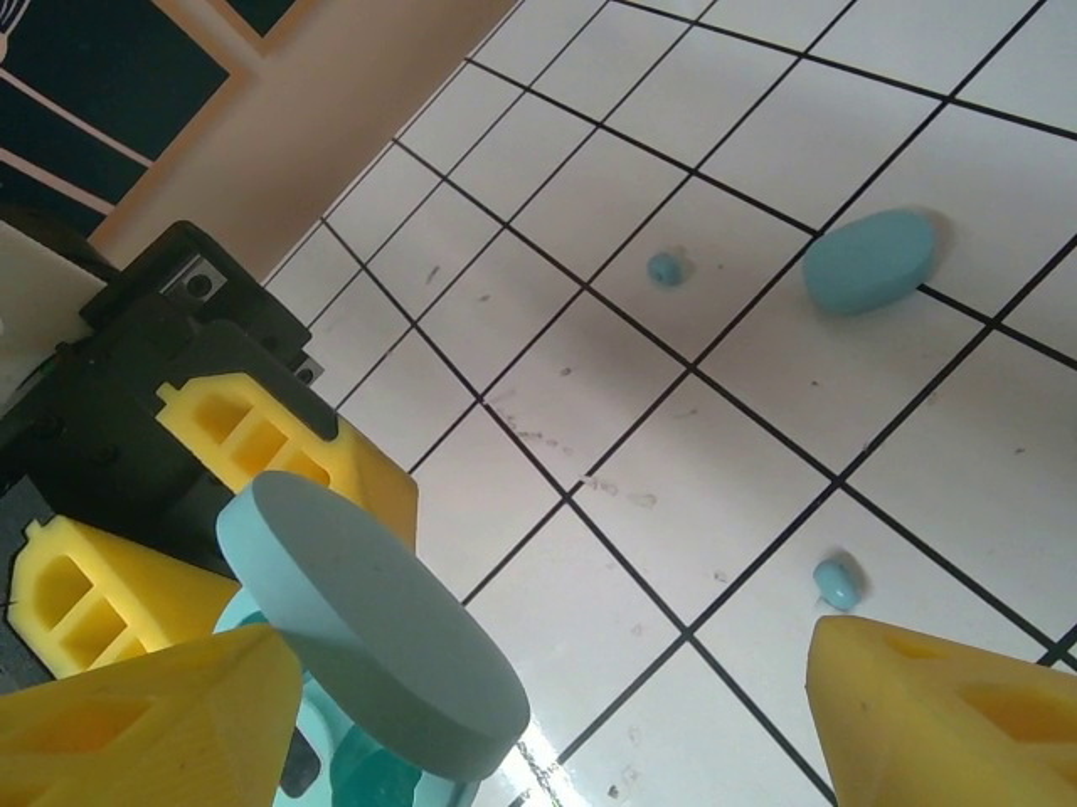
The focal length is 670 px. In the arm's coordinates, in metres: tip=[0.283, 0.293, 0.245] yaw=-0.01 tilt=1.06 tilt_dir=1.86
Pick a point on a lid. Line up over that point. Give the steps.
Lid: pixel (364, 614)
Going straight down, the gripper lands at: (812, 742)
Offset right in the image ≈ -0.020 m
Offset up in the image ≈ 0.005 m
Image right, in the arm's axes = (cos(yaw), sin(yaw)) = (cos(-0.01), sin(-0.01)) = (1.000, -0.010)
Image up, in the arm's axes = (-sin(yaw), cos(yaw)) = (0.010, 1.000)
Move = offset right × image right + offset up × image up = -0.020 × (1.000, -0.010) + 0.005 × (0.010, 1.000) = (-0.020, 0.005) m
Target = tip + move = (0.283, 0.293) + (-0.020, 0.005) = (0.263, 0.298) m
Length of the move = √((-0.020)² + 0.005²) = 0.021 m
Lined up before moving (within 0.02 m)? 0.021 ≥ 0.02, so no
